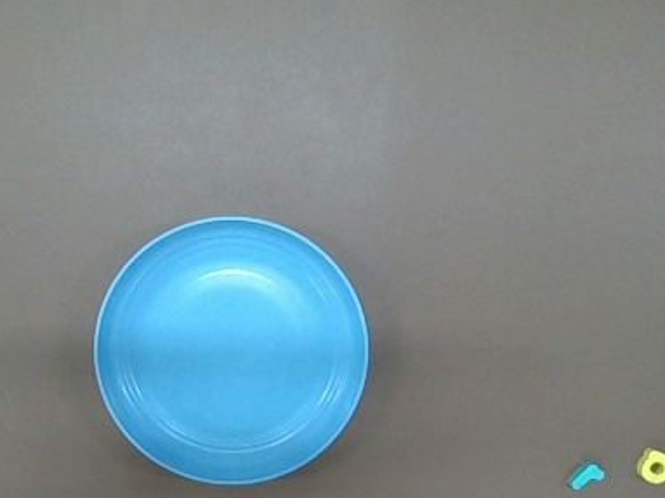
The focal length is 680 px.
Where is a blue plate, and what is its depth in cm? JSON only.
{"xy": [231, 354], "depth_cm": 50.6}
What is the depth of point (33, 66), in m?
0.469
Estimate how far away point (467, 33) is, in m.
0.472
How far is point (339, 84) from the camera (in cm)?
47.6
